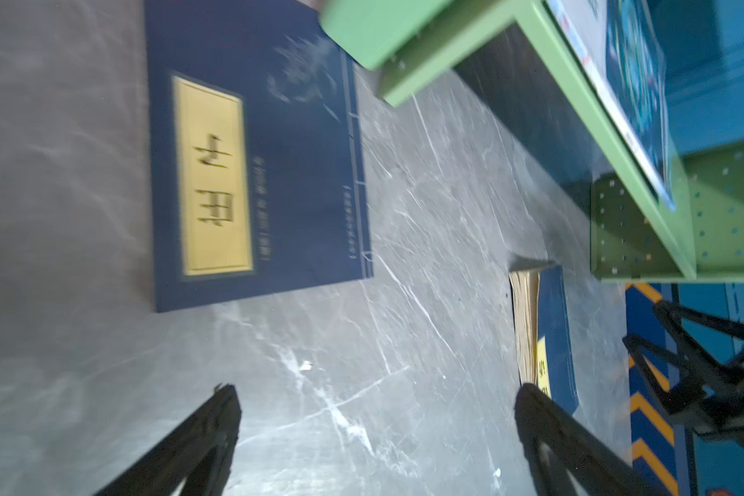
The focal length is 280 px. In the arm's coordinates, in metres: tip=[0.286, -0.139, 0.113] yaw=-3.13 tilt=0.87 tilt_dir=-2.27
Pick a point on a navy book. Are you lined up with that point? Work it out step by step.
Navy book: pixel (260, 197)
Spot straight below the gripper: (275, 351)
Error right in the image: about -0.018 m
Error up in the image: about 0.084 m
Image right, in the arm's axes = (cos(yaw), sin(yaw)) = (cos(-3.13), sin(-3.13)) = (-1.000, -0.012)
Image up, in the arm's axes = (-sin(yaw), cos(yaw)) = (0.012, -1.000)
Move = error right * image right + error up * image up = -0.018 * (-1.000, -0.012) + 0.084 * (0.012, -1.000) = (0.019, -0.084) m
Goal = tip + move = (0.286, -0.139) + (0.019, -0.084) = (0.305, -0.223) m
Distance to move = sqrt(0.019^2 + (-0.084)^2) = 0.086 m
Lined up (within 0.02 m)? 0.086 >= 0.02, so no
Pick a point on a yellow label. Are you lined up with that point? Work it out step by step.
Yellow label: pixel (210, 115)
Spot straight below the gripper: (275, 351)
Error right in the image: about -0.047 m
Error up in the image: about 0.121 m
Image right, in the arm's axes = (cos(yaw), sin(yaw)) = (cos(-3.13), sin(-3.13)) = (-1.000, -0.012)
Image up, in the arm's axes = (-sin(yaw), cos(yaw)) = (0.012, -1.000)
Move = error right * image right + error up * image up = -0.047 * (-1.000, -0.012) + 0.121 * (0.012, -1.000) = (0.048, -0.120) m
Goal = tip + move = (0.286, -0.139) + (0.048, -0.120) = (0.334, -0.259) m
Distance to move = sqrt(0.048^2 + (-0.120)^2) = 0.129 m
Lined up (within 0.02 m)? 0.129 >= 0.02, so no
